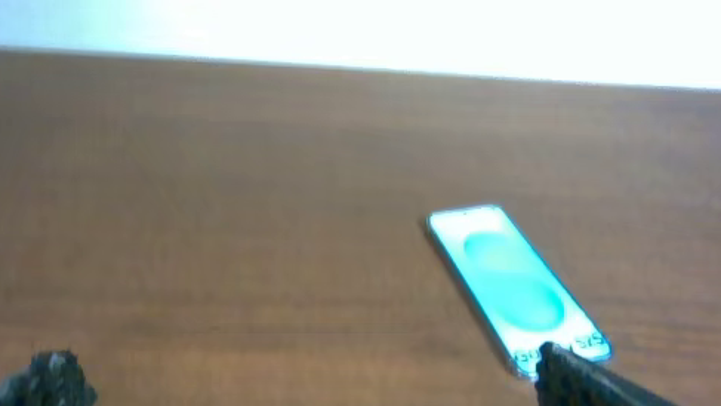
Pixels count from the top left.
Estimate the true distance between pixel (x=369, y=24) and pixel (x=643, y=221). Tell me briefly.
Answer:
The actual distance between pixel (x=369, y=24) and pixel (x=643, y=221) is close to 36.7 cm.
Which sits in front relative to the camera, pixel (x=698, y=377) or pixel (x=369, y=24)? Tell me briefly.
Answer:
Between pixel (x=698, y=377) and pixel (x=369, y=24), the one more in the foreground is pixel (x=698, y=377).
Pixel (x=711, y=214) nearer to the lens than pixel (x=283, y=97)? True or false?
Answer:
True.
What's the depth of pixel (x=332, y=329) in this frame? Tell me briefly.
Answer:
The estimated depth of pixel (x=332, y=329) from the camera is 31.2 cm.
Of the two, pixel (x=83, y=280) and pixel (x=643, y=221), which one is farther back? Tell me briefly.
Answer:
As for pixel (x=83, y=280) and pixel (x=643, y=221), the farther away is pixel (x=643, y=221).
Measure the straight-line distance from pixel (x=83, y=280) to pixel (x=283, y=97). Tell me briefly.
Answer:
The estimated distance from pixel (x=283, y=97) to pixel (x=83, y=280) is 30.7 cm.
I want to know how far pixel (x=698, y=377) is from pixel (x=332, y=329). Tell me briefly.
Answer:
The direct distance between pixel (x=698, y=377) and pixel (x=332, y=329) works out to 23.2 cm.
